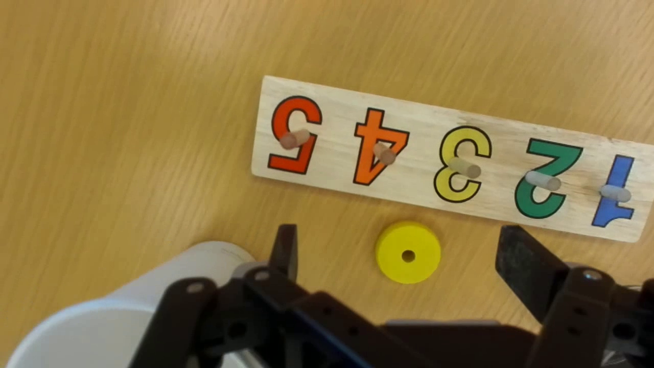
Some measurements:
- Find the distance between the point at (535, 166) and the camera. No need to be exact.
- 199 millimeters
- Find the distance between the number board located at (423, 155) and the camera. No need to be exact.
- 200 millimeters
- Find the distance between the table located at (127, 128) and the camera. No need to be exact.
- 215 millimeters
